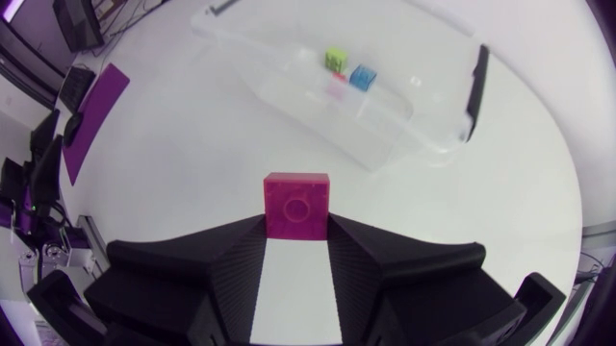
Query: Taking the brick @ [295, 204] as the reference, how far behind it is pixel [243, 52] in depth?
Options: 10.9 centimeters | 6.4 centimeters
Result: 6.4 centimeters
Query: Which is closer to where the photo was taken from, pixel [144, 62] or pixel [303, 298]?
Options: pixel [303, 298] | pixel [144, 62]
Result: pixel [303, 298]
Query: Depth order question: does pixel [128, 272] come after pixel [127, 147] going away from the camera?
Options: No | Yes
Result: No
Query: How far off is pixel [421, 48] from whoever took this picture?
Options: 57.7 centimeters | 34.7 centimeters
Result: 34.7 centimeters
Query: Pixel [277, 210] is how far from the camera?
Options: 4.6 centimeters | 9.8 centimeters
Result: 9.8 centimeters
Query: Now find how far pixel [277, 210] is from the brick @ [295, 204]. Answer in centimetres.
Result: 0.9 centimeters
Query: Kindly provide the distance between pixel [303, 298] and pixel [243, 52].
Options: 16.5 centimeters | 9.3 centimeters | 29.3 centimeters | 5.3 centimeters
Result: 29.3 centimeters
